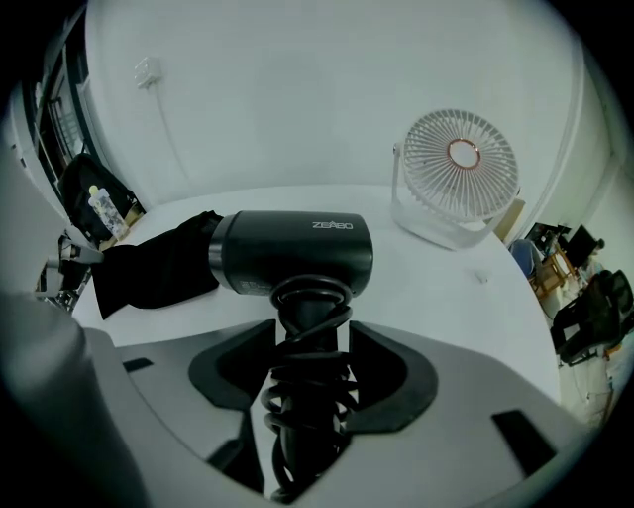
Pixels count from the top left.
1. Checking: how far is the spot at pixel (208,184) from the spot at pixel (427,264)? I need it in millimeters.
About 671 mm, straight-line.
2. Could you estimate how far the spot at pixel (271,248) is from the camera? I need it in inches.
I'd estimate 4.0 in.
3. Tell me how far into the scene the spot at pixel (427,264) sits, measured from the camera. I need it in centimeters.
I'd estimate 17.3 cm.
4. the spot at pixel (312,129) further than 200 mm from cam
Yes
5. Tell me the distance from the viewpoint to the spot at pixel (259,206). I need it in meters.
It's 0.317 m away.
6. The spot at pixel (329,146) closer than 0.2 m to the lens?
No
